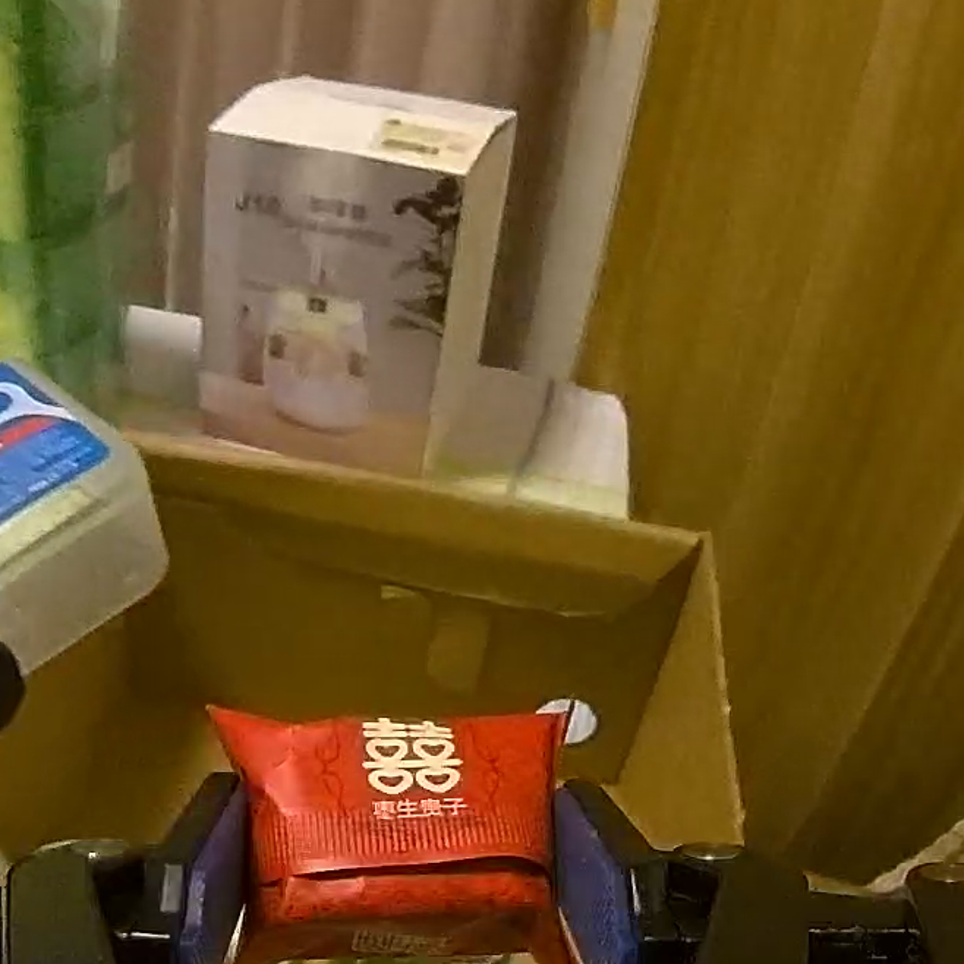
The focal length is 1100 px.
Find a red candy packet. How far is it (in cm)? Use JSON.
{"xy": [391, 832], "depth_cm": 13.1}
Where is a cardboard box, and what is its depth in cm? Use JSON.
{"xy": [350, 217], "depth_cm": 51.6}
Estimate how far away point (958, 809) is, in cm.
88.8
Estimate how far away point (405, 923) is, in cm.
12.7
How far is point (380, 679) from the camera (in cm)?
41.7
